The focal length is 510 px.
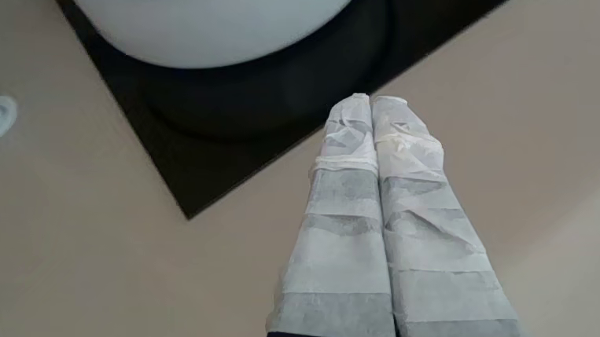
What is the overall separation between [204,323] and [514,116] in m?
0.285

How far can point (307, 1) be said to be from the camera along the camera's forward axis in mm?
433

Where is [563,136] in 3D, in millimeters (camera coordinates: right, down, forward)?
(204, -25, 383)

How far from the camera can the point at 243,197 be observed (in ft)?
1.356

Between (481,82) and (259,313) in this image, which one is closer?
(259,313)

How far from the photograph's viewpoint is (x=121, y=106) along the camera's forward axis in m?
0.486

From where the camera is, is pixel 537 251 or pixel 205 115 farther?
pixel 205 115

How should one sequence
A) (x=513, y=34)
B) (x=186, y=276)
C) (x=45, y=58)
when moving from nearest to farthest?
1. (x=186, y=276)
2. (x=513, y=34)
3. (x=45, y=58)

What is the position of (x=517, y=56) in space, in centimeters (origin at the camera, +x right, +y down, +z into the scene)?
(18.8, -9.7, 42.8)

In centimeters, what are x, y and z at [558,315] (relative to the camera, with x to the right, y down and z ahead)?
(16.8, 9.5, 32.5)

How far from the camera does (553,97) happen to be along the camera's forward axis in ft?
1.316

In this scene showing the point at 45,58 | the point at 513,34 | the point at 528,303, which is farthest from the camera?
the point at 45,58

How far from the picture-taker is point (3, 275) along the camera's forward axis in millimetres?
419

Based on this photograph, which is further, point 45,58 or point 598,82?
point 45,58

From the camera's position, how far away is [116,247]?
1.355 feet

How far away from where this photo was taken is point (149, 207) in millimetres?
426

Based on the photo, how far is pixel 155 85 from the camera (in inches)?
19.35

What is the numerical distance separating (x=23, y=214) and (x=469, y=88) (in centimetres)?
39.1

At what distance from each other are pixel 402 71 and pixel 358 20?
0.077 meters

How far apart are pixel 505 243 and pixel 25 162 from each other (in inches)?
16.32

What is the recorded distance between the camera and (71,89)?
51.0 centimetres

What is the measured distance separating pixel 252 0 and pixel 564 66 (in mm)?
265

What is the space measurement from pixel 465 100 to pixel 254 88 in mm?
187
